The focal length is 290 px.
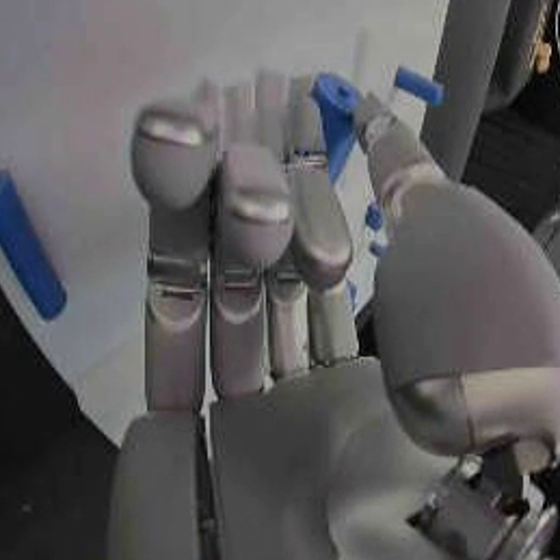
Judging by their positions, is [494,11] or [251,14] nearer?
[251,14]

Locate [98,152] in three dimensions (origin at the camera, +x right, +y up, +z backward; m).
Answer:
(-0.079, 0.037, -0.109)

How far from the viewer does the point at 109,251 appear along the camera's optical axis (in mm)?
136

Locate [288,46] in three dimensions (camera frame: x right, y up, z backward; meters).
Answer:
(0.001, 0.101, -0.138)

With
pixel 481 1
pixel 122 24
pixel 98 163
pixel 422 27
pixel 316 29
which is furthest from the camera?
pixel 481 1

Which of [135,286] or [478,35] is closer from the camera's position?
[135,286]

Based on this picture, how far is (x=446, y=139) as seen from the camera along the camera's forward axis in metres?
0.406

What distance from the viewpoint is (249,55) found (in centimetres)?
12.8

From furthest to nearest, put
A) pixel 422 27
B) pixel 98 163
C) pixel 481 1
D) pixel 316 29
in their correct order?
pixel 481 1 → pixel 422 27 → pixel 316 29 → pixel 98 163

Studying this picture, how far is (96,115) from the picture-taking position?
3.97 inches

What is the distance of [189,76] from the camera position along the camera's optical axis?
0.117m

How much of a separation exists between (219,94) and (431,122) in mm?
322

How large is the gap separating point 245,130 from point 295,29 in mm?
53

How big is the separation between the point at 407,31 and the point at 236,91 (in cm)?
17.0

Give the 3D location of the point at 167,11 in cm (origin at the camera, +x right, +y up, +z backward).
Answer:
(-5.2, 8.2, -9.5)

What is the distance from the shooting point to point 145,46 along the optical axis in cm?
9.8

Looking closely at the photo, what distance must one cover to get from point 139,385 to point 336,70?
0.219 meters

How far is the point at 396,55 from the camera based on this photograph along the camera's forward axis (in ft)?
0.650

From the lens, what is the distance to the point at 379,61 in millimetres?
189

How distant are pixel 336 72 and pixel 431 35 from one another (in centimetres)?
15.0

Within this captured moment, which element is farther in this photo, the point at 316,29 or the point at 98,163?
the point at 316,29

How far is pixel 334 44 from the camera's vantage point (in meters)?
0.155

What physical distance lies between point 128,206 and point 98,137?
0.101 ft
